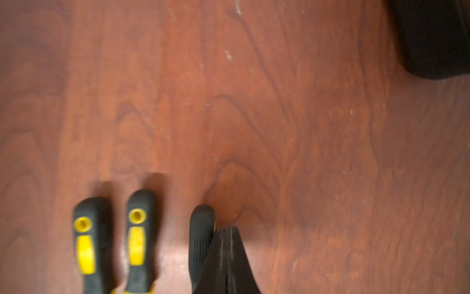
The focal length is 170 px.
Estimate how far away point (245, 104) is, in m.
0.108
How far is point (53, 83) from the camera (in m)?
0.104
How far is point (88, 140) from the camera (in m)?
0.105
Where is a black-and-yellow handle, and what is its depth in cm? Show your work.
Position in the image: (141, 232)
Endpoints: (126, 241), (154, 242)
Apparent size = sqrt((154 - 126)^2 + (242 - 241)^2) = 28 px
Actual size: about 1.6 cm
Depth = focal length * actual size / apparent size = 170 * 1.6 / 28 = 9.7 cm
